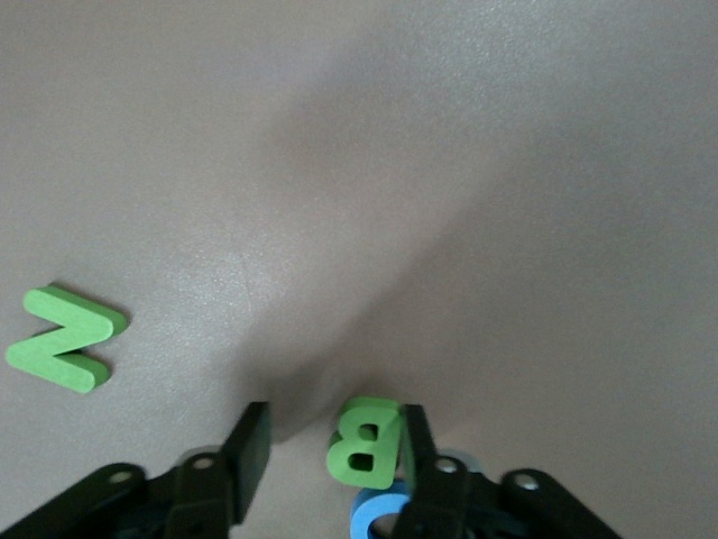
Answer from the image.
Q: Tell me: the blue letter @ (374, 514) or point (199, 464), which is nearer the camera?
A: point (199, 464)
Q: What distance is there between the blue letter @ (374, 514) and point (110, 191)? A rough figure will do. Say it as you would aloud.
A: fifteen centimetres
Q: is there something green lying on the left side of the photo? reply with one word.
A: yes
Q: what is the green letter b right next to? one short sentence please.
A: the green b is next to a blue curved piece and the right gripper finger.
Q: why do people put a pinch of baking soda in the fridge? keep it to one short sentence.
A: it helps soak up bad smells.
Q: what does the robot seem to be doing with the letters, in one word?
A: grasping
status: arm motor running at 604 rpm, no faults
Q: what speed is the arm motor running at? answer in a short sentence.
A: the arm motor is running at 604 rpm.
